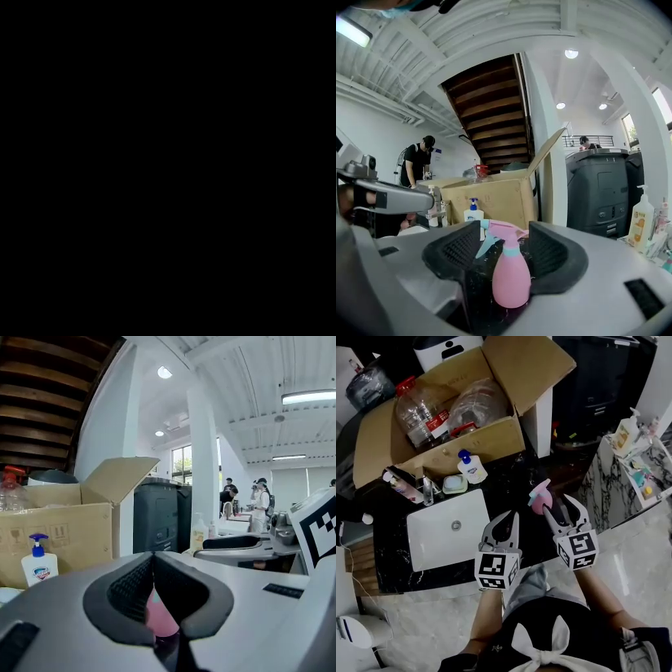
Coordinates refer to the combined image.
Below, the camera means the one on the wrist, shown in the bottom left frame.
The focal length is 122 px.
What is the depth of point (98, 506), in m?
0.351
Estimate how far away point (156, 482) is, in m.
0.961
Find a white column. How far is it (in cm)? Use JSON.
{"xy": [203, 465], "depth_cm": 116.0}
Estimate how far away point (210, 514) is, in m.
1.090
